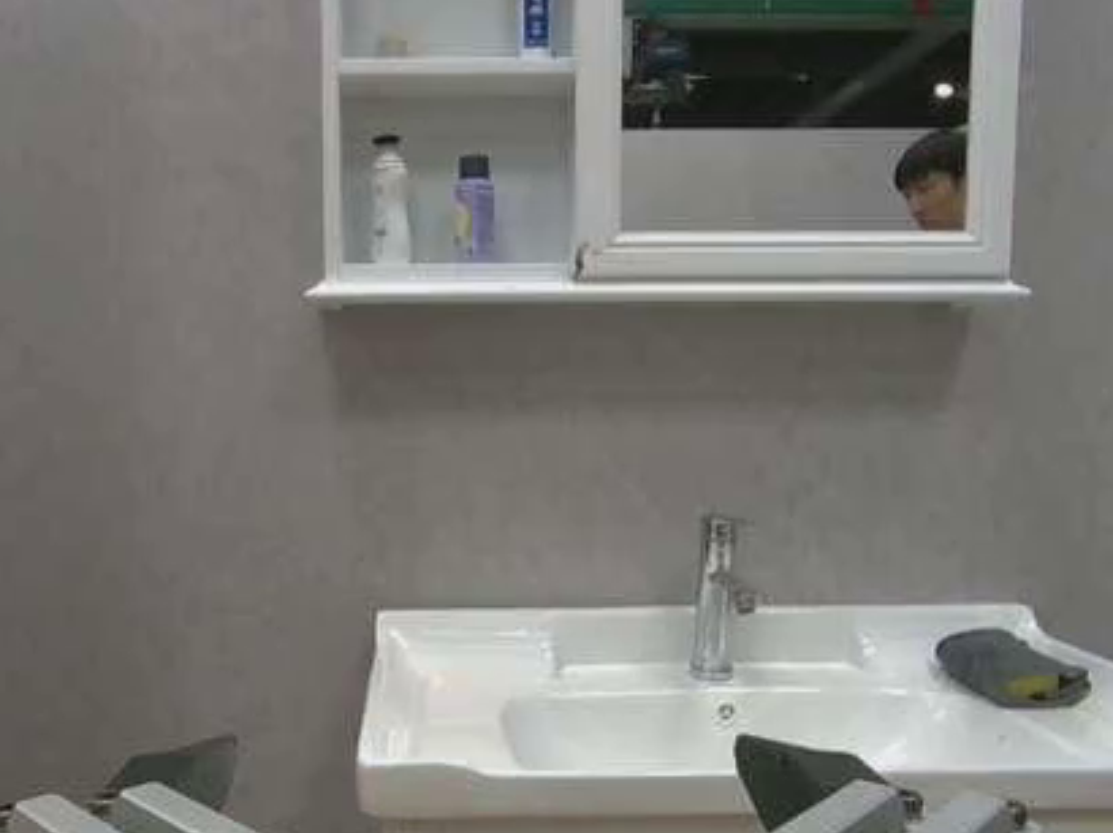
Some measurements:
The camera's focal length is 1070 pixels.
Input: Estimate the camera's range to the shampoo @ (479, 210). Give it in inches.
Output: 46.9 inches or so.
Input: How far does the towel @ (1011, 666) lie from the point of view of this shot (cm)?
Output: 113.4 centimetres, roughly.
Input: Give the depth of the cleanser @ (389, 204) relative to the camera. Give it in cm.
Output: Estimated at 120.8 centimetres.
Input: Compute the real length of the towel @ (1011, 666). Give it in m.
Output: Around 0.154 metres long.
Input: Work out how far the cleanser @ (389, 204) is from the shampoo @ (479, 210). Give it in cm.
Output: Approximately 10.3 centimetres.
